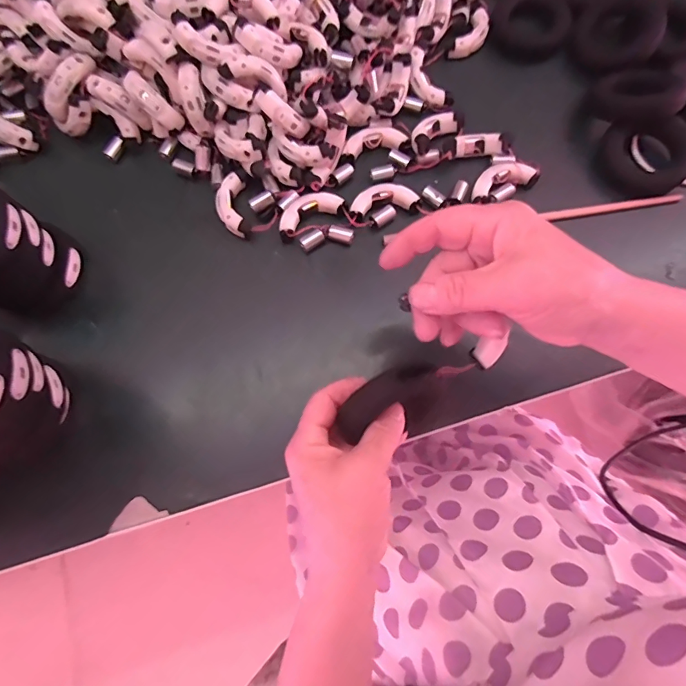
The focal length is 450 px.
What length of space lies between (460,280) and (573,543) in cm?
23.1

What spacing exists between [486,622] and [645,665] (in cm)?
12.8

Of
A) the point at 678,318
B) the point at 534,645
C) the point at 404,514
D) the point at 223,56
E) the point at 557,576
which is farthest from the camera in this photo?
the point at 404,514

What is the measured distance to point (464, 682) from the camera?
29.3 centimetres

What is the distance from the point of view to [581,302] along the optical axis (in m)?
0.22

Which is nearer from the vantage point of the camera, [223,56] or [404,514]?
[223,56]

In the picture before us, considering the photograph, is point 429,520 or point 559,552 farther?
point 429,520

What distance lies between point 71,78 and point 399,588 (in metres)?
0.49

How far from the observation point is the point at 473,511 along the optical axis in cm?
39.0

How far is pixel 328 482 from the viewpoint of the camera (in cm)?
24.7

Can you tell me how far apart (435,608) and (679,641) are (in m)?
0.18

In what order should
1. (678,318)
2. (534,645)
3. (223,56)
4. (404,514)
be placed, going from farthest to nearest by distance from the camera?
(404,514) > (223,56) > (534,645) > (678,318)

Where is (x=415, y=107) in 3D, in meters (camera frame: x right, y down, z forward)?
(0.064, -0.208, 0.401)

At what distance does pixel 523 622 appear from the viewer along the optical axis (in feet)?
0.98

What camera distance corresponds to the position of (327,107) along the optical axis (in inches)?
14.90

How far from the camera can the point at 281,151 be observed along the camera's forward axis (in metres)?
0.37

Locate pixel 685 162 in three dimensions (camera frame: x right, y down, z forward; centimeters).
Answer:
(27.6, -14.6, 36.7)

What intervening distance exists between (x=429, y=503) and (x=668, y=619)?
0.22m

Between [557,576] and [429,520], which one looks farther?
[429,520]

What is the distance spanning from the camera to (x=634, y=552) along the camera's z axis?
32.3cm

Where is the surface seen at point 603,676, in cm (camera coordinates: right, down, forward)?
(12.2, 15.7, 21.4)

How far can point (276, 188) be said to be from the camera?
377mm

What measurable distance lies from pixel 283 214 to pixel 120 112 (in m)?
0.16
